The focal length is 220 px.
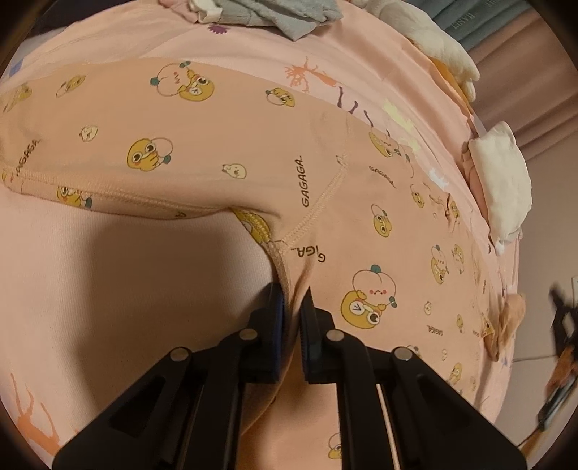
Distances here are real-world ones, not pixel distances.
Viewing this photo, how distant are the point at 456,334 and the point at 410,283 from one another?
119 millimetres

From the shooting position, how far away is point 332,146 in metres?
0.16

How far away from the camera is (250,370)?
0.06 metres

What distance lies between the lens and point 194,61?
12.2cm

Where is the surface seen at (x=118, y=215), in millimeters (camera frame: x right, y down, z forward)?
(-79, -10, 79)

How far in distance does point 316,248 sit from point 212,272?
56mm

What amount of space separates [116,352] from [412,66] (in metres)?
0.55

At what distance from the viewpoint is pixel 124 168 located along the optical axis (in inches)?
3.26

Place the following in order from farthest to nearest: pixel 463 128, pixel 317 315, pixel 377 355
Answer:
pixel 463 128 > pixel 317 315 > pixel 377 355

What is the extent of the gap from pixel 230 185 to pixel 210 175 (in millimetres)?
12

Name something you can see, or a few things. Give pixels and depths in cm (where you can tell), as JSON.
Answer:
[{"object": "pink patterned bedsheet", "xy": [126, 296], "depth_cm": 7.2}, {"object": "white folded cloth", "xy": [502, 188]}]

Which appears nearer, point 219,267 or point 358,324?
point 219,267

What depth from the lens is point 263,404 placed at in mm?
80

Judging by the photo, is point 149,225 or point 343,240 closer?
point 149,225

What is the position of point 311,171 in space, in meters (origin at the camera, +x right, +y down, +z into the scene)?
(0.014, -0.042, 0.137)

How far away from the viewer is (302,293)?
10.5 centimetres

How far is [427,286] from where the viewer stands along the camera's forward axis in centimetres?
16.9

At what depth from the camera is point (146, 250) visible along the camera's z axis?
3.25 inches
